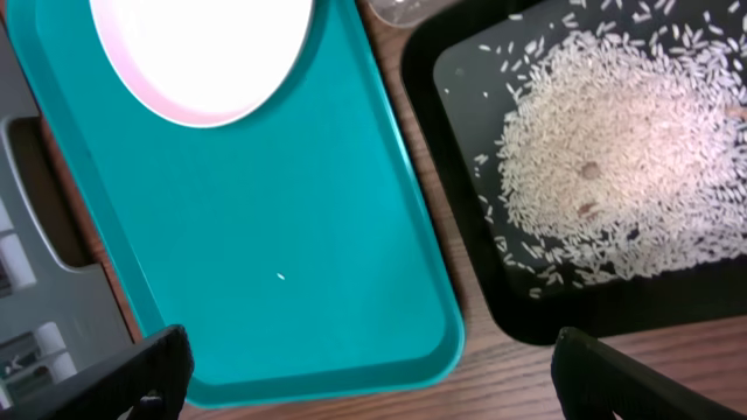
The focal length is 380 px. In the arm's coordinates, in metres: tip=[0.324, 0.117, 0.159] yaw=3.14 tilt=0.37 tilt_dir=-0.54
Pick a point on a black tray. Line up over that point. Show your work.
Black tray: at (693, 295)
Going straight down, the gripper lands at: (448, 209)
Offset right in the image ≈ 0.131 m
Offset up in the image ≈ -0.035 m
Image right, in the arm's axes = (cos(yaw), sin(yaw)) = (cos(3.14), sin(3.14)) = (-1.000, 0.002)
Image up, in the arm's axes = (-sin(yaw), cos(yaw)) = (-0.002, -1.000)
Move = offset right × image right + offset up × image up = 0.131 × (-1.000, 0.002) + (-0.035) × (-0.002, -1.000) = (-0.131, 0.035) m
Target = tip + move = (0.324, 0.117) + (-0.131, 0.035) = (0.193, 0.152) m
Distance to move = √((-0.131)² + 0.035²) = 0.136 m
Lined up before moving (within 0.02 m)? 0.136 ≥ 0.02, so no
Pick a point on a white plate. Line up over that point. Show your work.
White plate: at (203, 54)
Going straight down, the gripper lands at: (448, 209)
Offset right in the image ≈ -0.184 m
Offset up in the image ≈ 0.100 m
Image right, in the arm's axes = (cos(yaw), sin(yaw)) = (cos(3.14), sin(3.14)) = (-1.000, 0.002)
Image up, in the arm's axes = (-sin(yaw), cos(yaw)) = (-0.002, -1.000)
Move = offset right × image right + offset up × image up = -0.184 × (-1.000, 0.002) + 0.100 × (-0.002, -1.000) = (0.184, -0.100) m
Target = tip + move = (0.324, 0.117) + (0.184, -0.100) = (0.508, 0.017) m
Distance to move = √(0.184² + (-0.100)²) = 0.209 m
Lined up before moving (within 0.02 m)? 0.209 ≥ 0.02, so no
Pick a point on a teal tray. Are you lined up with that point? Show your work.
Teal tray: at (278, 193)
Going straight down, the gripper lands at: (448, 209)
Offset right in the image ≈ -0.130 m
Offset up in the image ≈ -0.001 m
Image right, in the arm's axes = (cos(yaw), sin(yaw)) = (cos(3.14), sin(3.14)) = (-1.000, 0.002)
Image up, in the arm's axes = (-sin(yaw), cos(yaw)) = (-0.002, -1.000)
Move = offset right × image right + offset up × image up = -0.130 × (-1.000, 0.002) + (-0.001) × (-0.002, -1.000) = (0.130, 0.001) m
Target = tip + move = (0.324, 0.117) + (0.130, 0.001) = (0.454, 0.118) m
Distance to move = √(0.130² + 0.001²) = 0.130 m
Lined up (within 0.02 m)? 0.130 ≥ 0.02, so no
